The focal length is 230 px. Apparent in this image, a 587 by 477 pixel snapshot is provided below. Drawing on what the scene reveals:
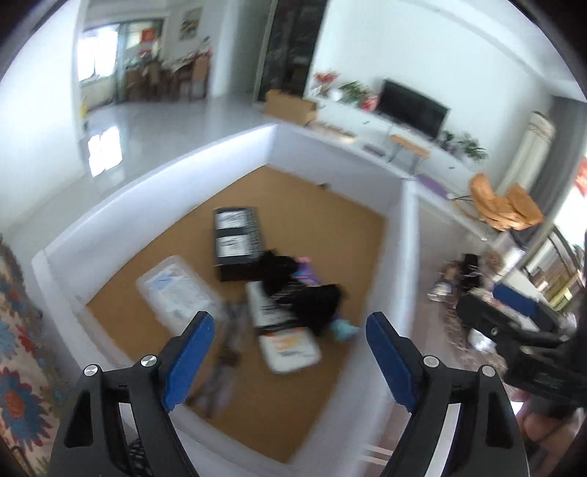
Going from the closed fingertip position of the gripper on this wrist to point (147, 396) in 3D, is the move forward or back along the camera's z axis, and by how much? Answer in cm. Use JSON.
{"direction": "back", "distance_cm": 8.0}

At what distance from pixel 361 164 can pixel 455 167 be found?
2.818m

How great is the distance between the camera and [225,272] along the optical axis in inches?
9.78

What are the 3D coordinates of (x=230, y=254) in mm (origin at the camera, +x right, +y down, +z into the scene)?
(-65, 0, 252)

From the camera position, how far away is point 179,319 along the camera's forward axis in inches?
7.40

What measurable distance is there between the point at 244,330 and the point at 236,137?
0.316 meters

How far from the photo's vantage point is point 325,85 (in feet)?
8.807

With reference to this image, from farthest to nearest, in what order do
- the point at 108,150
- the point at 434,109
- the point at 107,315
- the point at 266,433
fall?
the point at 434,109 > the point at 108,150 > the point at 107,315 > the point at 266,433

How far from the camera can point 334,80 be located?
258.9cm

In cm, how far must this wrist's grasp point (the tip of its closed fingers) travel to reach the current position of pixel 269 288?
10.5

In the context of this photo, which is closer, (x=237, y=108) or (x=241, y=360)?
(x=241, y=360)

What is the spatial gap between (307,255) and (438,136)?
3161 mm

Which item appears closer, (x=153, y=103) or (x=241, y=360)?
(x=241, y=360)

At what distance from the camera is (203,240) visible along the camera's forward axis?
0.987 feet

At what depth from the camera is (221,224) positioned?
0.924 feet

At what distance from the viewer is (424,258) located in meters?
0.378

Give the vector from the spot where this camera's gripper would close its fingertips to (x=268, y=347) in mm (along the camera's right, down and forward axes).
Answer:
(-18, 54, 73)

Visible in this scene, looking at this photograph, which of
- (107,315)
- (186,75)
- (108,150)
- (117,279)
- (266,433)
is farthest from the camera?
(186,75)

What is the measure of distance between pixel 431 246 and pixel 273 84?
3.930 metres

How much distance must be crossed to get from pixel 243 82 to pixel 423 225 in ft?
14.889

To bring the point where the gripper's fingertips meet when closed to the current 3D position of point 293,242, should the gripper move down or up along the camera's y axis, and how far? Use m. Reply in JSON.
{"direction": "up", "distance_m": 0.053}

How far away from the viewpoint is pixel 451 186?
230.6 cm

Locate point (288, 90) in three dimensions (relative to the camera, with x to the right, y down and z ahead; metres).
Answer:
(0.009, -2.665, 2.974)

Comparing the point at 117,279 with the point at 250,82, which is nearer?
the point at 117,279

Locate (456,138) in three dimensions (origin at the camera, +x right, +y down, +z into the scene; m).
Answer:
(2.251, -1.547, 2.089)

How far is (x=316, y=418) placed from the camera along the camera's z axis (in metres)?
0.174

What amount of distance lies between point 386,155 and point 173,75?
419.3cm
